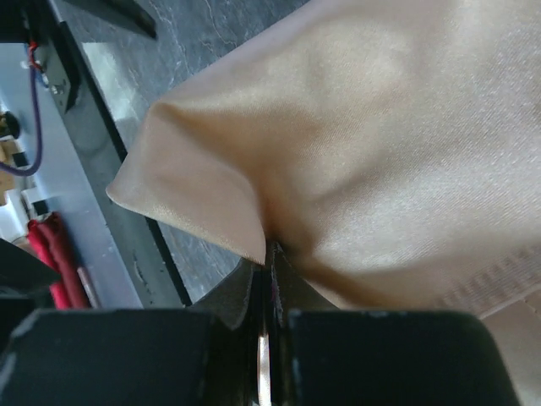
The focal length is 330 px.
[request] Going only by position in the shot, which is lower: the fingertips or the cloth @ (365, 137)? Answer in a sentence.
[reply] The fingertips are lower in the shot.
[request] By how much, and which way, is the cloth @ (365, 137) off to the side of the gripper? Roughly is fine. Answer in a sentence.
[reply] Laterally, the cloth @ (365, 137) lies away from the gripper tips by 3 cm right.
